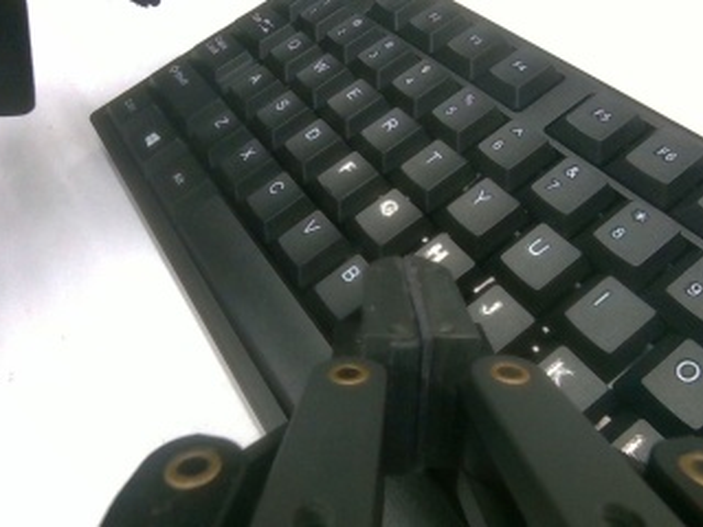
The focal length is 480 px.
(1) Suppose the key near column 543, row 264 gets towed away from the space bar near column 286, row 345. Which side of the key near column 543, row 264 is at the front, right or left?
[1] left
[2] right
Solution: [2]
(2) Turn the image a quarter turn anticlockwise: which of the space bar near column 286, row 345 or the key near column 543, row 264 is then nearer the left-hand edge?
[1] the space bar
[2] the key
Solution: [2]
(3) Starting above the space bar near column 286, row 345, does the gripper need to move right in the image to reach the key near column 543, row 264?
[1] yes
[2] no
Solution: [1]
